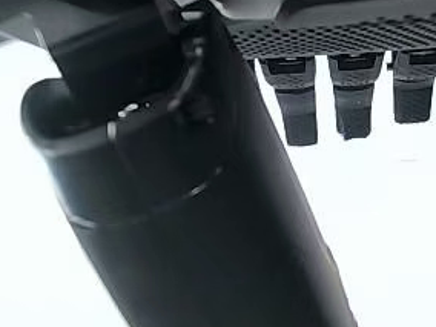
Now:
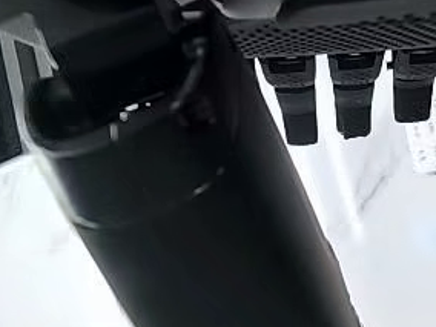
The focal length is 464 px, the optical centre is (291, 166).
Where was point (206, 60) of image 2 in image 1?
on the gripper
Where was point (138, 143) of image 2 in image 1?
on the gripper
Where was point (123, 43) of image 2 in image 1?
on the gripper
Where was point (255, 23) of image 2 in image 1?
on the gripper
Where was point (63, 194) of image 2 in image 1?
on the gripper
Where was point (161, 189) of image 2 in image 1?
on the gripper
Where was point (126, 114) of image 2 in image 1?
on the gripper
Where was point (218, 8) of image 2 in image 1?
on the gripper
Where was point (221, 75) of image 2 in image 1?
on the gripper
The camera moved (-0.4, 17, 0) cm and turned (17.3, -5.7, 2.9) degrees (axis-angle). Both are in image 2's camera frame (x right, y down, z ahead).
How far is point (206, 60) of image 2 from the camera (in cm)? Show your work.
In image 1: it moves with the camera, so can't triangulate
Depth by eye ≈ 6.2 cm
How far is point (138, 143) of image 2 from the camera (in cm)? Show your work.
In image 1: it moves with the camera, so can't triangulate
Depth by eye ≈ 6.0 cm
